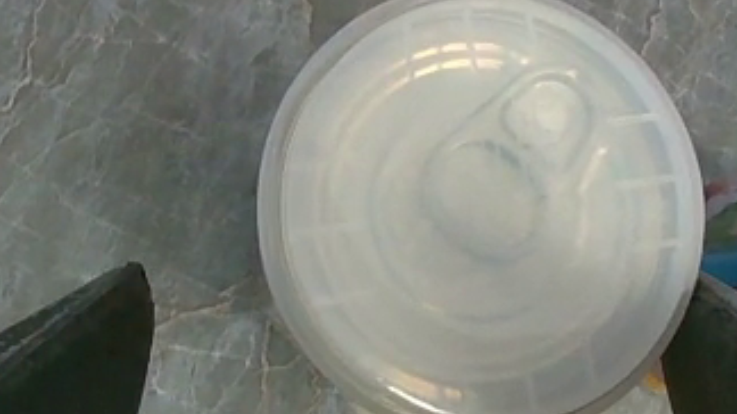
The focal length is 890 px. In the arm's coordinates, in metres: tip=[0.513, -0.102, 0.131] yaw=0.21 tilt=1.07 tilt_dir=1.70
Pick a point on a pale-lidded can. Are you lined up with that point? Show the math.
Pale-lidded can: pixel (481, 208)
Where the gripper would land if lowered straight down: (400, 298)
Error right in the picture ≈ 0.008 m
Error up in the picture ≈ 0.012 m
Picture right, in the arm's axes = (cos(yaw), sin(yaw)) = (cos(0.21), sin(0.21)) = (0.978, 0.208)
Picture up, in the arm's axes = (-sin(yaw), cos(yaw)) = (-0.208, 0.978)
Move = error right × picture right + error up × picture up = 0.008 × (0.978, 0.208) + 0.012 × (-0.208, 0.978) = (0.005, 0.013) m
New position = tip + move = (0.513, -0.102) + (0.005, 0.013) = (0.518, -0.089) m
Length of the move = √(0.005² + 0.013²) = 0.014 m
Lined up (within 0.02 m)? 0.014 < 0.02, so yes
